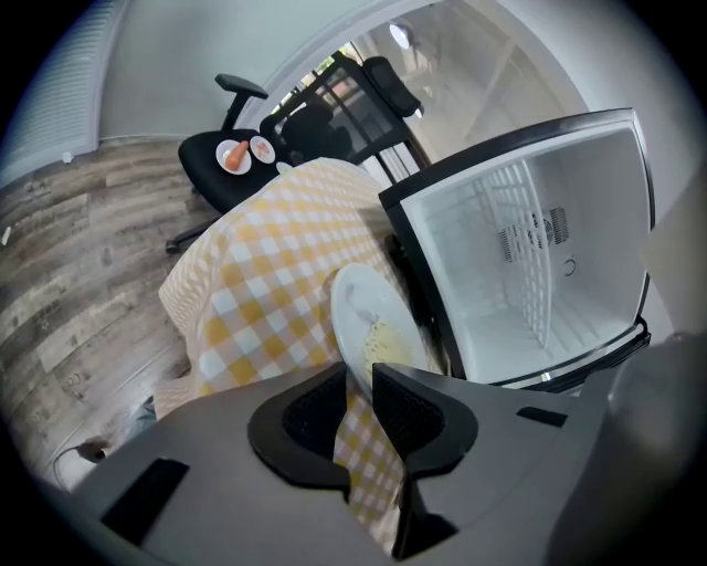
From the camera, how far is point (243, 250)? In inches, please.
Approximately 3.2 inches
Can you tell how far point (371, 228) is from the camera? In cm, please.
Approximately 24.4 centimeters
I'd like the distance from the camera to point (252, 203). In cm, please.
Approximately 9.6 centimeters
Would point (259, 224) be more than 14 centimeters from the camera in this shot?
No
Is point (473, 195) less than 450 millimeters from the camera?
Yes
